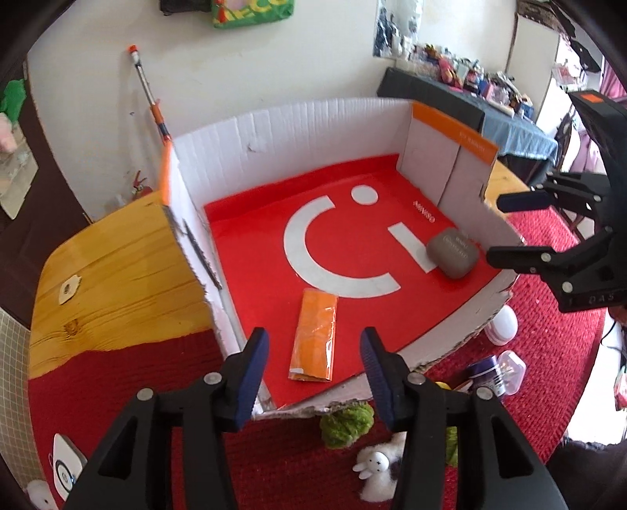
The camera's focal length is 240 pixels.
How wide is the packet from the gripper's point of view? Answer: Width-wise, the packet comes in at 2.7 centimeters.
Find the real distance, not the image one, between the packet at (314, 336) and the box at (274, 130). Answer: The box lies at a distance from the packet of about 18.5 centimeters.
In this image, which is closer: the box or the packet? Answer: Of the box and the packet, the one in front from the camera's view is the packet.
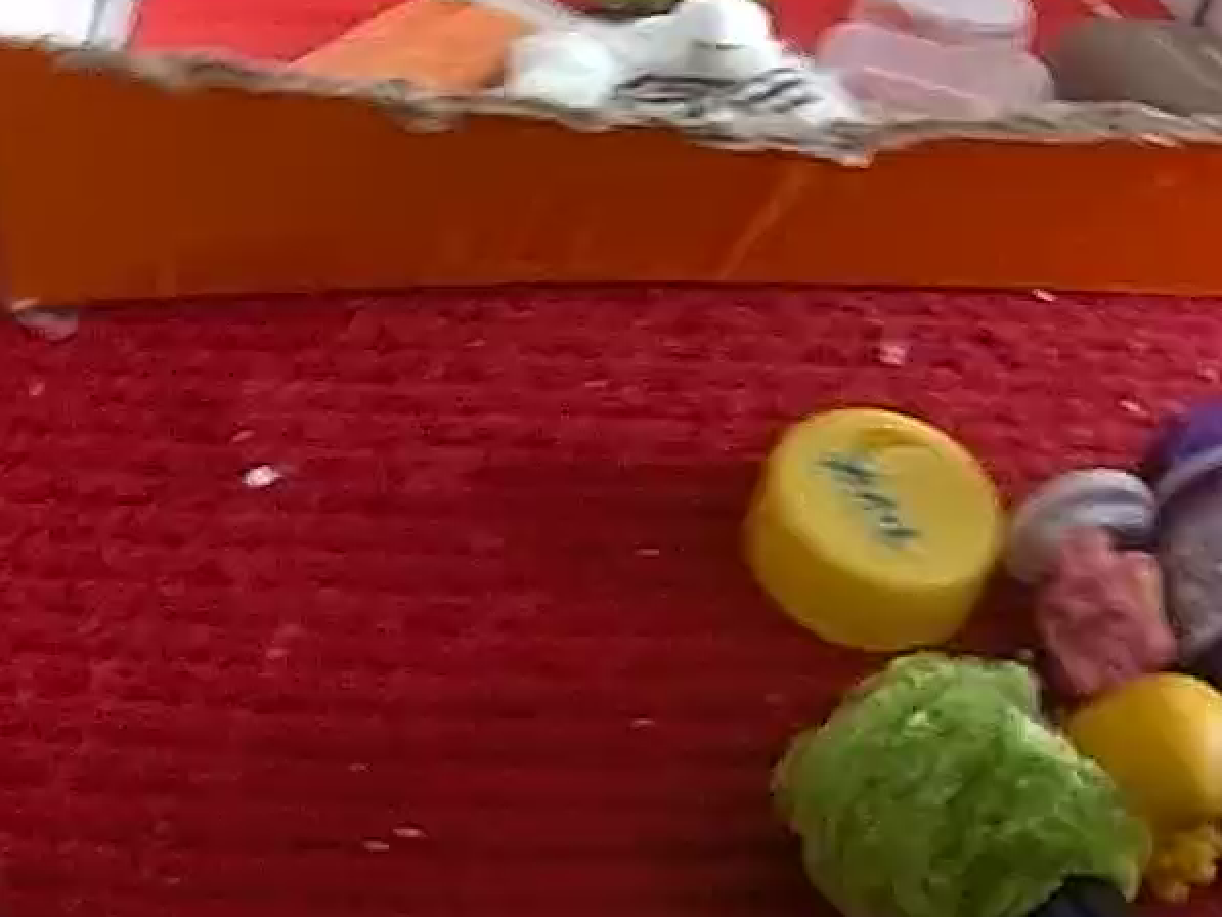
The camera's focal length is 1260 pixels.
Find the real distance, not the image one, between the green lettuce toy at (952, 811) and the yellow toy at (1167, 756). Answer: The yellow toy at (1167, 756) lies at a distance from the green lettuce toy at (952, 811) of about 3.3 centimeters.
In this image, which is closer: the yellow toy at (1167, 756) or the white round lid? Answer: Of the yellow toy at (1167, 756) and the white round lid, the one in front from the camera's view is the yellow toy.
